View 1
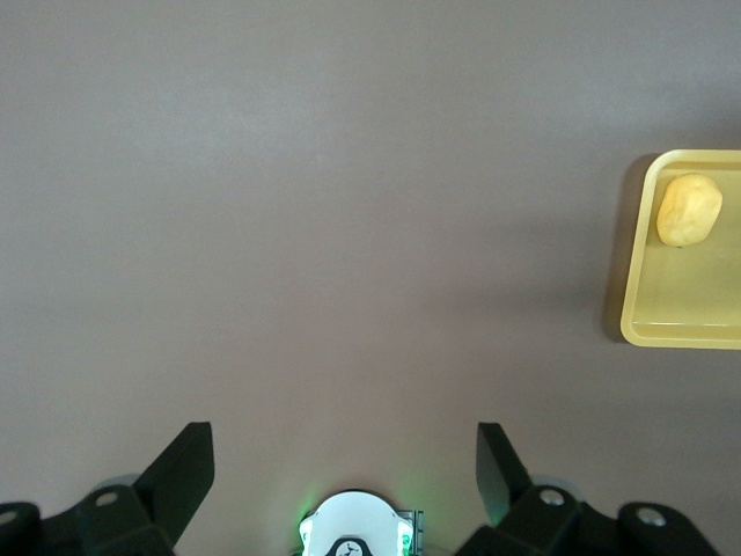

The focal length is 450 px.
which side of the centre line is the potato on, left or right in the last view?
right

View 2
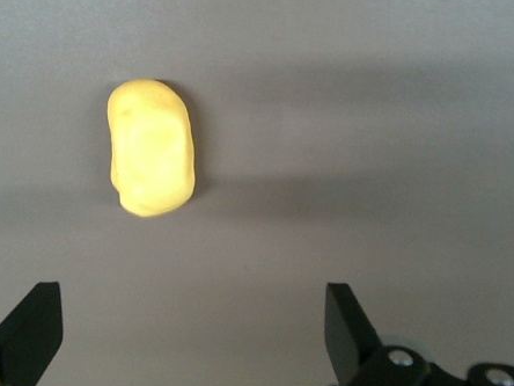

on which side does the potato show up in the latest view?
left

